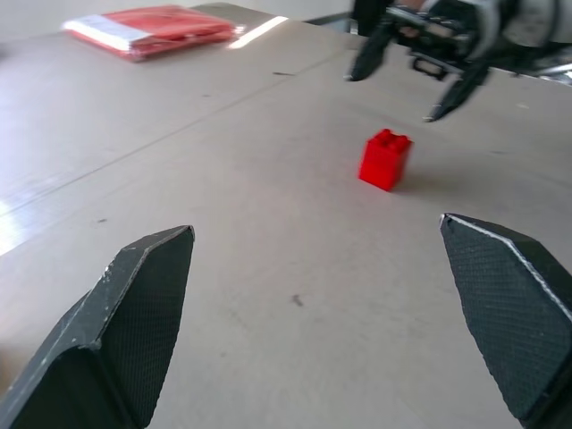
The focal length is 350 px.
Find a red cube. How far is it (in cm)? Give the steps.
Position in the image: (386, 154)
Endpoints: (375, 185), (393, 133)
Size in the image = sqrt((393 - 375)^2 + (185 - 133)^2) = 55 px
Actual size ≈ 4.6 cm
Depth = focal length * actual size / size in the image = 350 * 4.6 / 55 = 29.3 cm
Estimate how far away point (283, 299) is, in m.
0.213
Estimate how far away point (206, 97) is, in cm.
44.3
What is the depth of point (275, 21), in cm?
81.3
